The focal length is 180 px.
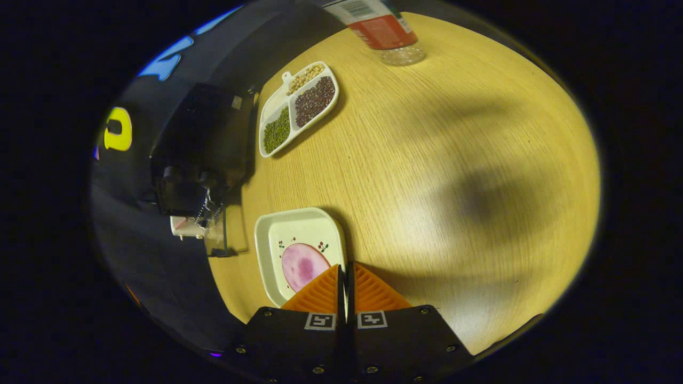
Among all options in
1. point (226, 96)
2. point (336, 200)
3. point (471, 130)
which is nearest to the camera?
point (471, 130)

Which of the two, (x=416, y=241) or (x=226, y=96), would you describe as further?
(x=226, y=96)

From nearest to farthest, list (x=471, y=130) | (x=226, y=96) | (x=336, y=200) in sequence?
1. (x=471, y=130)
2. (x=336, y=200)
3. (x=226, y=96)

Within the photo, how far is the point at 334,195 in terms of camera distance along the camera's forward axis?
15.8 cm

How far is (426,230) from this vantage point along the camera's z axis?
0.355ft

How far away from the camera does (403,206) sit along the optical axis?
12.0 centimetres

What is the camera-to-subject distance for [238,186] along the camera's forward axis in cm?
30.6

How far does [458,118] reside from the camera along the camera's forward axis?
0.097 metres

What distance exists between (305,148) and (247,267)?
0.913 ft

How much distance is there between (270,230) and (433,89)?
10.13 inches

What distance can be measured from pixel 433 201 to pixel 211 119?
0.347 meters

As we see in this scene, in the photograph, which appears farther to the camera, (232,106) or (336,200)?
(232,106)

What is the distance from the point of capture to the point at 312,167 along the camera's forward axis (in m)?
0.178

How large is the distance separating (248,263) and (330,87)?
0.352 metres

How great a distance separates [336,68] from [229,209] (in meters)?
0.387

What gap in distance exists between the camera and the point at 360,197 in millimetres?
142

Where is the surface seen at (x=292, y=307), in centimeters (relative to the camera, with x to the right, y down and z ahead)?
(-2.9, 7.2, 7.5)

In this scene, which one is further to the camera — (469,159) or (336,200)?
(336,200)

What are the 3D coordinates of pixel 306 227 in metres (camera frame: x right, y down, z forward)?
(-0.038, 0.037, 0.171)

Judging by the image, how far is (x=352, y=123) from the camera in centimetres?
15.3

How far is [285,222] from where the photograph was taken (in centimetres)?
19.1

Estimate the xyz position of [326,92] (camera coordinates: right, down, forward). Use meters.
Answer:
(-0.019, -0.135, 0.163)

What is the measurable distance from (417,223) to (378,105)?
12.4cm
